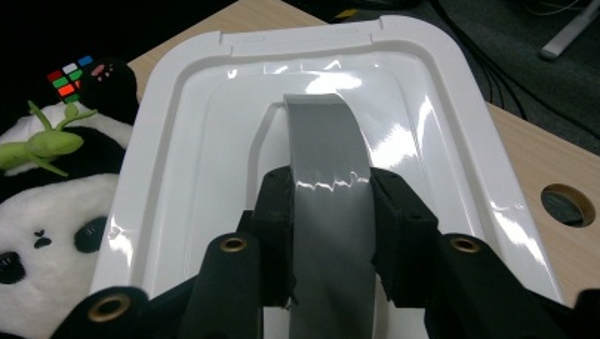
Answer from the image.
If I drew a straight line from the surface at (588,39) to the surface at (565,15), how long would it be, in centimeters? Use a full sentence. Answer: The straight-line distance between the surface at (588,39) and the surface at (565,15) is 19.1 cm.
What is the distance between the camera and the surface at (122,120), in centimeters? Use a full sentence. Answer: The surface at (122,120) sits 29.5 cm from the camera.
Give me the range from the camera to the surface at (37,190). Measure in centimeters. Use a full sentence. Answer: The surface at (37,190) is at a depth of 21.9 cm.
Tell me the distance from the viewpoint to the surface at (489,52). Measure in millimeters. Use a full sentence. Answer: The distance between the lens and the surface at (489,52) is 1416 mm.
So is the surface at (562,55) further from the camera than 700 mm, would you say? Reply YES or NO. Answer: YES
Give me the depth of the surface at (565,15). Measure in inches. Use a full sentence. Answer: Measured from the camera, the surface at (565,15) is 61.0 in away.
